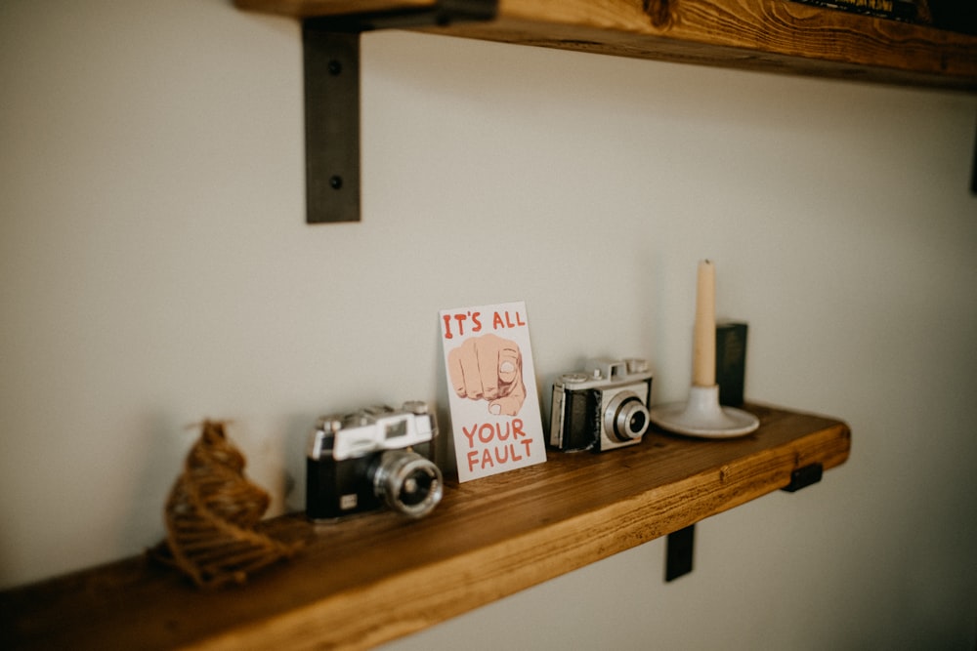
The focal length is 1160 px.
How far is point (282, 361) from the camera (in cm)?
89.5
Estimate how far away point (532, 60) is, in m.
1.01
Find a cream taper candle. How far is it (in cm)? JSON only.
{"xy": [704, 327], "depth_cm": 110.0}
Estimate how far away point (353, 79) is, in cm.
89.3
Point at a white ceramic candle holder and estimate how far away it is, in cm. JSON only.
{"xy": [703, 416], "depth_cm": 111.6}
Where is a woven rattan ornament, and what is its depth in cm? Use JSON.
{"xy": [219, 516], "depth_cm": 80.3}
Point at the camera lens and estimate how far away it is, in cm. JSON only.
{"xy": [407, 482], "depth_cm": 86.8}
